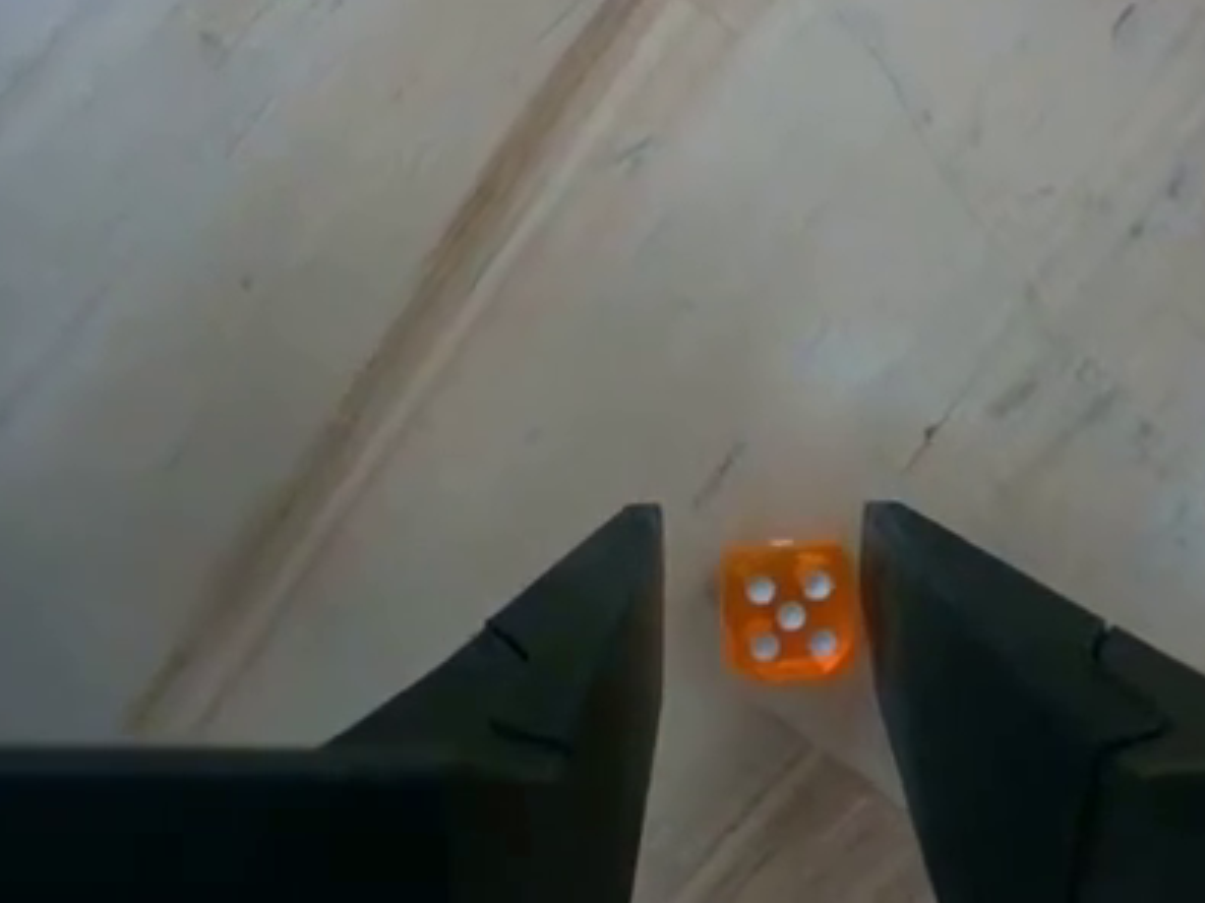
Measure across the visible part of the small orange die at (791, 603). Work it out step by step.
Real size ≈ 1.6 cm
Edges: (791, 541), (791, 681)
Apparent size = 681 − 541 = 140 px
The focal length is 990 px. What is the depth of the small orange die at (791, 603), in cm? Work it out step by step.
Depth = focal length × real size / apparent size = 990 × 1.6 / 140 = 11.3 cm
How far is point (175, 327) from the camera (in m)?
0.117
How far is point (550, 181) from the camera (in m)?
0.119
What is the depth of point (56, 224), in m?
0.118
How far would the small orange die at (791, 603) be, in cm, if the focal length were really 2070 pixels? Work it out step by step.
Depth = focal length × real size / apparent size = 2070 × 1.6 / 140 = 23.7 cm
